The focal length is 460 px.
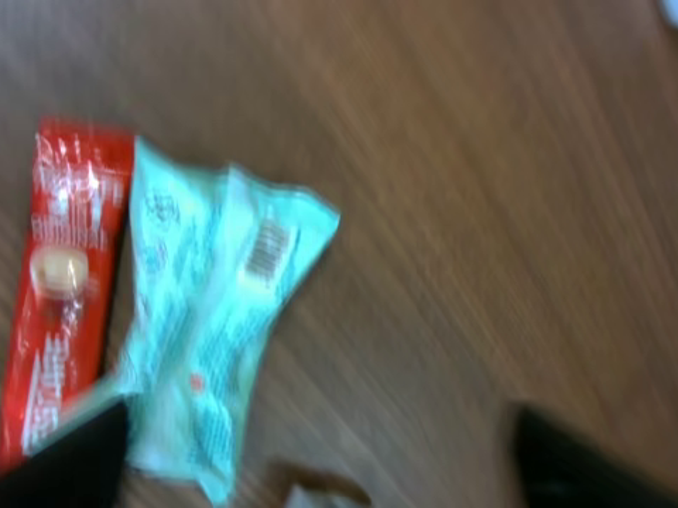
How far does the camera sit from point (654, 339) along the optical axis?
0.326m

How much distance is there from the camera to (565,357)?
29.0cm

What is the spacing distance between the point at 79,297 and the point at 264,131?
99 mm

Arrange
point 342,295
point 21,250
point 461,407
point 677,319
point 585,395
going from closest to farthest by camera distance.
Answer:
point 21,250, point 342,295, point 461,407, point 585,395, point 677,319

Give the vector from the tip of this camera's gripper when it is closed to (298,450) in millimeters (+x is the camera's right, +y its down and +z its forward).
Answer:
(-16, 60, 125)

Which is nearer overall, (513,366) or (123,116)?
(123,116)

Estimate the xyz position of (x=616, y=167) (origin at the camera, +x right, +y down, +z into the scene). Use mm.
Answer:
(174, -54, 292)

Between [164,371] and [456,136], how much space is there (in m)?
0.178

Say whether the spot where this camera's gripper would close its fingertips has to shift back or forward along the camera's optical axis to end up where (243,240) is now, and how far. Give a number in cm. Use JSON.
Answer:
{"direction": "forward", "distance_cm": 7.8}

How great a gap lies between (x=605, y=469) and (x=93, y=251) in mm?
166

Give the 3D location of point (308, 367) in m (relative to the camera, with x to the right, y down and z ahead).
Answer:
(-0.015, 0.054, 0.217)

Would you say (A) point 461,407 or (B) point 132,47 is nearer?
(B) point 132,47

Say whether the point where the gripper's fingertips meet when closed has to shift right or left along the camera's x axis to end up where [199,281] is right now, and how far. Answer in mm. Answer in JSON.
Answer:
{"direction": "left", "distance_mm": 49}

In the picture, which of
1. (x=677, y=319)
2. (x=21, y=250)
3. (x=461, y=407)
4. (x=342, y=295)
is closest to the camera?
(x=21, y=250)

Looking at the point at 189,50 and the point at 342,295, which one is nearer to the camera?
the point at 189,50

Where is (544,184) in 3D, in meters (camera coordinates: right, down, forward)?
(0.118, -0.040, 0.268)

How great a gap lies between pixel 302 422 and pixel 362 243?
0.091 m

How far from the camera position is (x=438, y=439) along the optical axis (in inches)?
10.04

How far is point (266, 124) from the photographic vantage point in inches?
7.74

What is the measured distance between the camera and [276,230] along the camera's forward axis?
17.9cm

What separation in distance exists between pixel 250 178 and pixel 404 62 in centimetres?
9.5

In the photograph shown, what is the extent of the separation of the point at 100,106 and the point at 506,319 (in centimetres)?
23.0

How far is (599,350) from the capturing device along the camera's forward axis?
0.994 ft

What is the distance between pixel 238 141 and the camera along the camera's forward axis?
192 millimetres

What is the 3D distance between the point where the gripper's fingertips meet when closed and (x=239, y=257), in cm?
9.1

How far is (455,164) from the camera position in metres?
0.240

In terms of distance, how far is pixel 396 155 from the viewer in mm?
225
